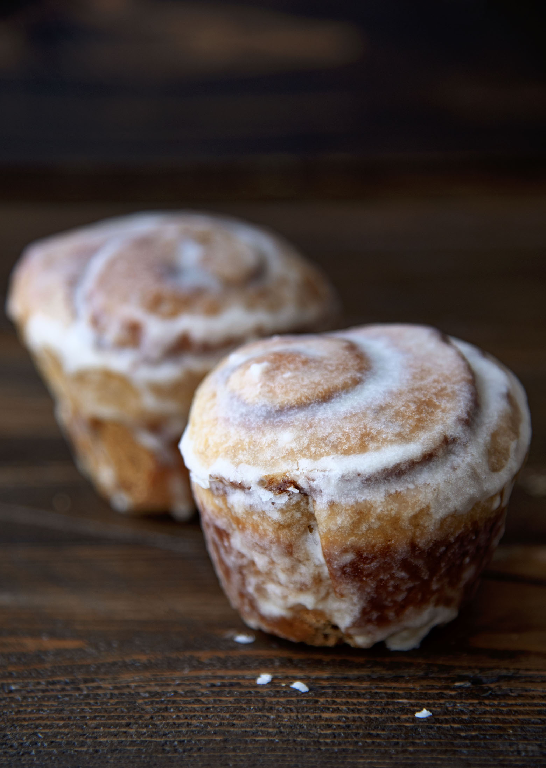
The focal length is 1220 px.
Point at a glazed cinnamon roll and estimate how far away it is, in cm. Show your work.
Pixel: (355, 478)
Opposite edges: (214, 558), (518, 386)
Size in pixels = √((518 − 214)² + (558 − 386)²) = 349 px
Real size ≈ 8.2 cm
Distance = focal length × real size ÷ size in pixels = 1220 × 8.2 ÷ 349 = 28.7 cm
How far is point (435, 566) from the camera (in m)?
0.28
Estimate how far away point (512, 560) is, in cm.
34.3
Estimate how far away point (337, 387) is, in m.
0.29
